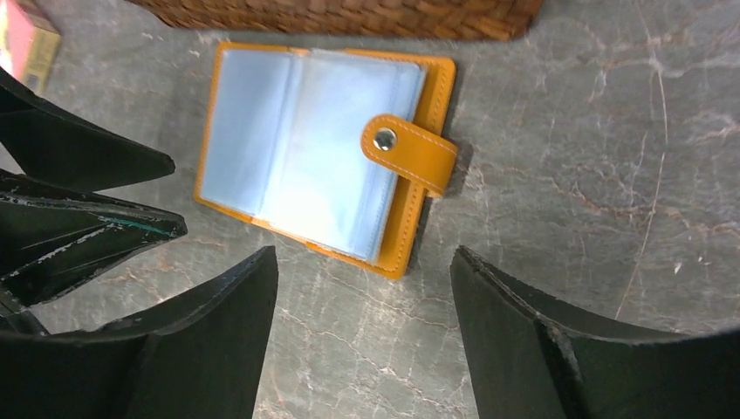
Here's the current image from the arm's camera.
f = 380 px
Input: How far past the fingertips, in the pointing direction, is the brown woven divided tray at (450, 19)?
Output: That'd be 0.075 meters.
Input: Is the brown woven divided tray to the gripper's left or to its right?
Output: Going by the photo, right.
